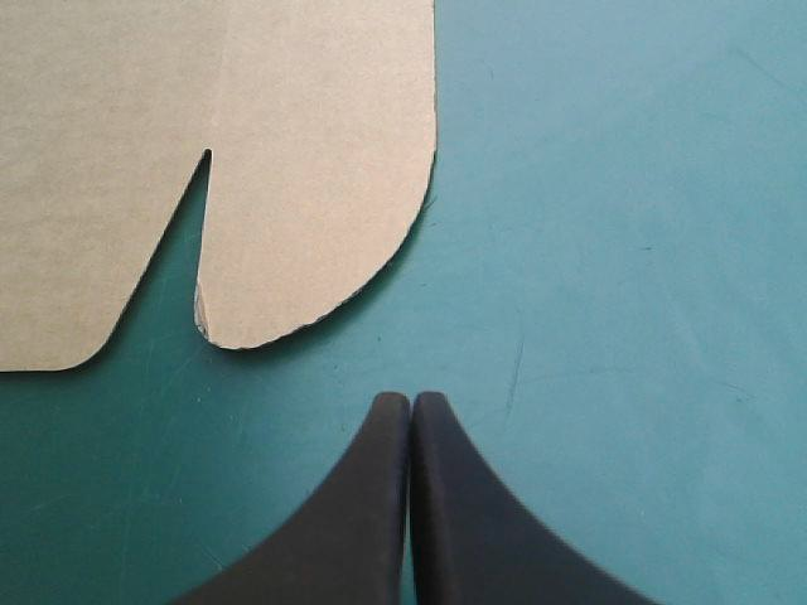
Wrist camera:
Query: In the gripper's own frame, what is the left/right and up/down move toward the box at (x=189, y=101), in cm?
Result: Move the gripper 9.9 cm to the left and 4.5 cm up.
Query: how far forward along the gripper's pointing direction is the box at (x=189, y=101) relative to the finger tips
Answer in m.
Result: Close to 0.193 m.
